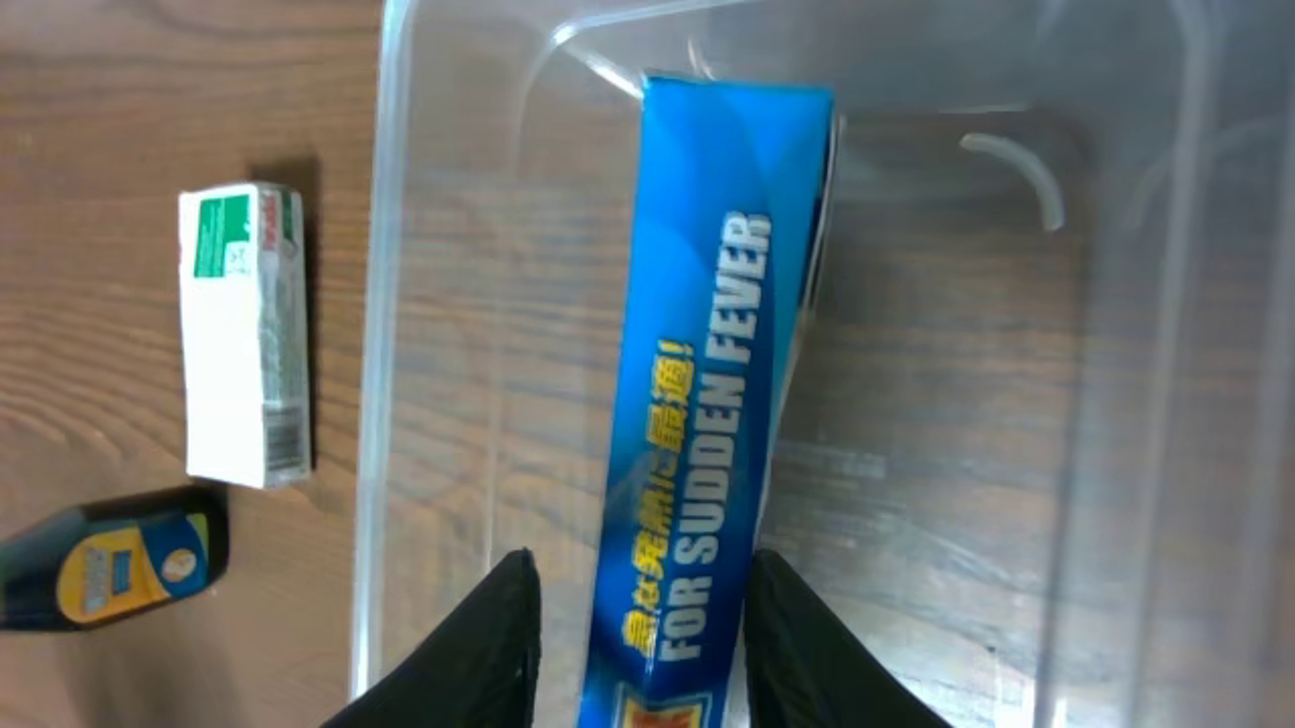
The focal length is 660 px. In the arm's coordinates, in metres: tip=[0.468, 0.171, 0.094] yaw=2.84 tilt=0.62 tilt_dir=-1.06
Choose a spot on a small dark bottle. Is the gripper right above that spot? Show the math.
Small dark bottle: at (124, 555)
Where the gripper would land: (809, 481)
Error right in the image ≈ -0.272 m
Error up in the image ≈ -0.050 m
Image right, in the arm's axes = (cos(yaw), sin(yaw)) = (cos(2.84), sin(2.84)) = (-0.955, 0.297)
Image up, in the arm's axes = (-sin(yaw), cos(yaw)) = (-0.297, -0.955)
Move = error right · image right + error up · image up = -0.272 · (-0.955, 0.297) + (-0.050) · (-0.297, -0.955) = (0.275, -0.033) m
New position = tip + move = (0.468, 0.171) + (0.275, -0.033) = (0.743, 0.138) m
Distance to move = √(0.275² + (-0.033)²) = 0.277 m
Lined up (within 0.02 m)? 0.277 ≥ 0.02, so no
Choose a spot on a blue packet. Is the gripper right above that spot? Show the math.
Blue packet: at (735, 152)
Where the gripper would land: (809, 481)
Error right in the image ≈ 0.017 m (measured in the arm's xy plane; from this camera angle, the point appears left of the landing spot)
Error up in the image ≈ 0.060 m
Image right, in the arm's axes = (cos(yaw), sin(yaw)) = (cos(2.84), sin(2.84)) = (-0.955, 0.297)
Image up, in the arm's axes = (-sin(yaw), cos(yaw)) = (-0.297, -0.955)
Move = error right · image right + error up · image up = 0.017 · (-0.955, 0.297) + 0.060 · (-0.297, -0.955) = (-0.034, -0.052) m
New position = tip + move = (0.468, 0.171) + (-0.034, -0.052) = (0.434, 0.119) m
Distance to move = √((-0.034)² + (-0.052)²) = 0.062 m
Lined up (within 0.02 m)? 0.062 ≥ 0.02, so no
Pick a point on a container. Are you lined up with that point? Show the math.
Container: at (1032, 504)
Where the gripper would land: (809, 481)
Error right in the image ≈ 0.055 m
Error up in the image ≈ -0.001 m
Image right, in the arm's axes = (cos(yaw), sin(yaw)) = (cos(2.84), sin(2.84)) = (-0.955, 0.297)
Image up, in the arm's axes = (-sin(yaw), cos(yaw)) = (-0.297, -0.955)
Move = error right · image right + error up · image up = 0.055 · (-0.955, 0.297) + (-0.001) · (-0.297, -0.955) = (-0.052, 0.017) m
New position = tip + move = (0.468, 0.171) + (-0.052, 0.017) = (0.416, 0.188) m
Distance to move = √((-0.052)² + 0.017²) = 0.055 m
Lined up (within 0.02 m)? 0.055 ≥ 0.02, so no
